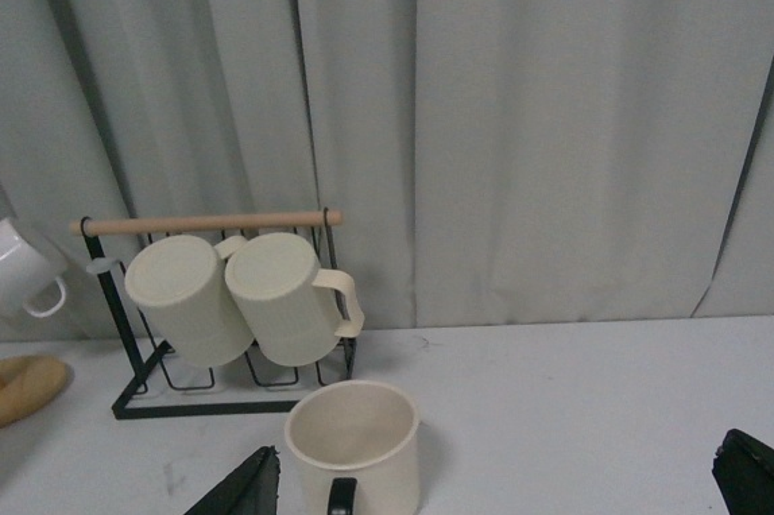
### If I wanted my jaws lined up with the cup @ (352, 430), how far would I slide sideways, in m? No need to be exact. Return JSON. Use signs: + is right.
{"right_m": -0.07}

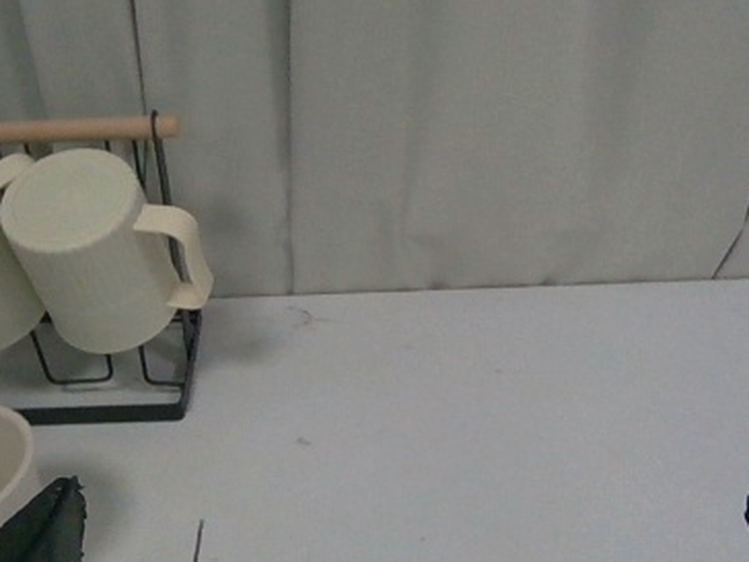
### If I wanted my jaws lined up with the cup @ (85, 235), how far would I slide sideways, in m? No need to be exact. Return JSON. Count right as positive.
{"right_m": -0.13}

